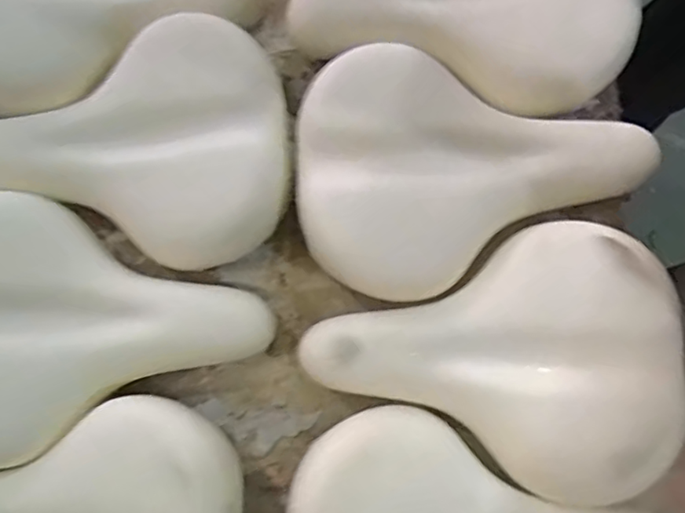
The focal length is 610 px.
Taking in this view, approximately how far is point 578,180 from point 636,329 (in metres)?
0.112

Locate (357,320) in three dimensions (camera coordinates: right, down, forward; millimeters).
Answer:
(11, 45, 428)

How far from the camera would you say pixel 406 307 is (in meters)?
0.439

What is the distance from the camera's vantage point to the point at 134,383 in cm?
44.8

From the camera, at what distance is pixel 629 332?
1.295 ft

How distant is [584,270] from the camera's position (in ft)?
1.338

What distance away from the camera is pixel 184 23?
46.1 centimetres

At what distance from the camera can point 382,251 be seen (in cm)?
43.3

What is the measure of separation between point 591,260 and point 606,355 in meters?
0.063

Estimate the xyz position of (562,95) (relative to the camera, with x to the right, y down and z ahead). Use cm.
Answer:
(16.1, -11.9, 44.8)

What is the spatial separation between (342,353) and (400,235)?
0.093m

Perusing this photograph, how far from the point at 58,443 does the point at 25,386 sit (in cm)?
4.6

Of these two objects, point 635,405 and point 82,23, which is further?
point 82,23

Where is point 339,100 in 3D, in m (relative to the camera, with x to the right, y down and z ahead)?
(-0.002, -0.112, 0.439)

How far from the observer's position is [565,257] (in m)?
0.413

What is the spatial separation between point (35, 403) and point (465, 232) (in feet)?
1.044

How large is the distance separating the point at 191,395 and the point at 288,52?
0.294 m

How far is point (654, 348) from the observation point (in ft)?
1.277

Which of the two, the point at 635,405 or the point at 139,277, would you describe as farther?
the point at 139,277

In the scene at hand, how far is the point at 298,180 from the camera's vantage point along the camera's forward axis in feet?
1.437
